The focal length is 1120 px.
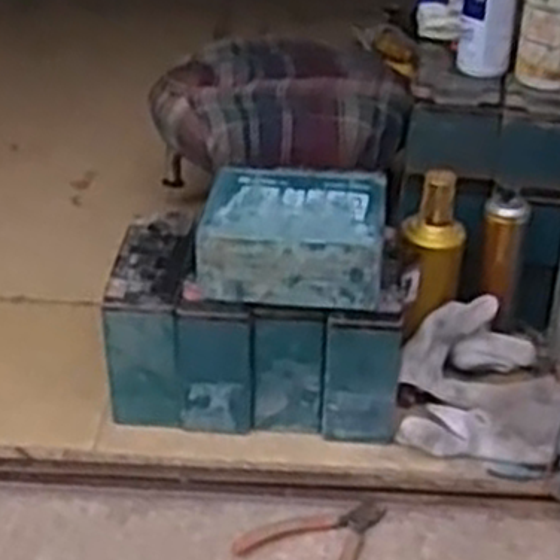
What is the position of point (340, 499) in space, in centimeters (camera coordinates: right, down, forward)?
(6.0, 21.7, 110.1)

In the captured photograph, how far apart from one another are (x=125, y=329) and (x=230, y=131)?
33.3 centimetres

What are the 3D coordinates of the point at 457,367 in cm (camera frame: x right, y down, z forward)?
(20.0, 9.8, 125.9)

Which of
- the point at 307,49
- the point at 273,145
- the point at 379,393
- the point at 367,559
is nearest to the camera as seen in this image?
the point at 367,559

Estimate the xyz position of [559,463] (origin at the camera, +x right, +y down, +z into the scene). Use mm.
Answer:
(267, 176, 1069)

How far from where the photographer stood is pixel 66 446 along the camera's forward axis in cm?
117.2

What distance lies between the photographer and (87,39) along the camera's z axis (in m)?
2.30

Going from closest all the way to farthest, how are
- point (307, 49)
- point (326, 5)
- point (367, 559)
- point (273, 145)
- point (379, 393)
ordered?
1. point (367, 559)
2. point (379, 393)
3. point (273, 145)
4. point (307, 49)
5. point (326, 5)

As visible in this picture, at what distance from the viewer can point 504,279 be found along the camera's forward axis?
4.194 feet

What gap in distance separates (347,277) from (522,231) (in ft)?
0.93

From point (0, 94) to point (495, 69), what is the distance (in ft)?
3.49

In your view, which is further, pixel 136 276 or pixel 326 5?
pixel 326 5

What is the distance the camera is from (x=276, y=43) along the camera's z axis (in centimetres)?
155.0

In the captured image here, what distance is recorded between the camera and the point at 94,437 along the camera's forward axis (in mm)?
1186

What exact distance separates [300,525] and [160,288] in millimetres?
275

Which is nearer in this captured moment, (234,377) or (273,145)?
(234,377)

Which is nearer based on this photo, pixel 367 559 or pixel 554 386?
pixel 367 559

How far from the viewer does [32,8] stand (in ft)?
8.13

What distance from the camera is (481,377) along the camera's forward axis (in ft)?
4.12

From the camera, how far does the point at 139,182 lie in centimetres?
170.6

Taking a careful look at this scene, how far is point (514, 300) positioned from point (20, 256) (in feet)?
2.16

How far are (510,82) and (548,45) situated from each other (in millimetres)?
58

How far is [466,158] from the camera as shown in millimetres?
1258
